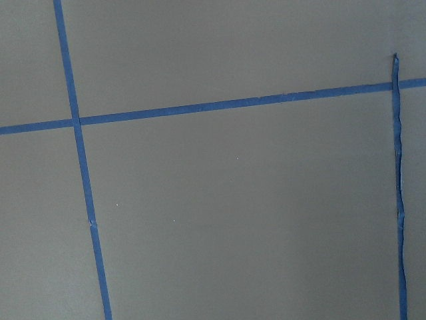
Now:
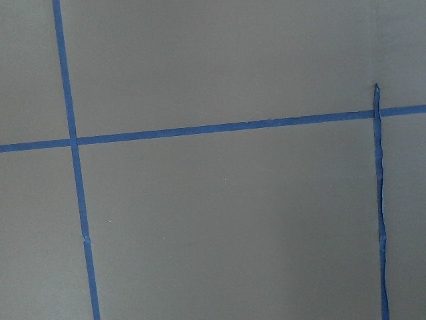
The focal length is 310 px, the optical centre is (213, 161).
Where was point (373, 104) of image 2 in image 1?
[392, 75]
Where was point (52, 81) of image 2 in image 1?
[52, 57]
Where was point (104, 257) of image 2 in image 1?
[112, 242]
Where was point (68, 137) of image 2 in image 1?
[70, 116]
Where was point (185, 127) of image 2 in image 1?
[194, 104]
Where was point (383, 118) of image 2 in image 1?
[401, 90]
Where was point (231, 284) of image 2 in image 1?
[245, 266]
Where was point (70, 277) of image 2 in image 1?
[77, 264]
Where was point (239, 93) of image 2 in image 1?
[251, 66]
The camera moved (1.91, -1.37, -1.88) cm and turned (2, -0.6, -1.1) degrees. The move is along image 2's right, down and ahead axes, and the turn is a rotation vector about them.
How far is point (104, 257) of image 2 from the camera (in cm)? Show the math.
In image 1: (112, 242)
Lens distortion: small
Without the rotation = (112, 242) rotated by (-2, 0.6, 1.1) degrees = (113, 251)
Parallax in x = 113 - 104 = 9 px, too small to triangulate
Depth by eye: about 43.6 cm
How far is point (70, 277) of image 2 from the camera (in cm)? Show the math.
In image 1: (77, 264)
Lens distortion: small
Without the rotation = (77, 264) rotated by (-2, 0.6, 1.1) degrees = (77, 273)
Parallax in x = 77 - 70 = 7 px, too small to triangulate
Depth by eye: about 44.2 cm
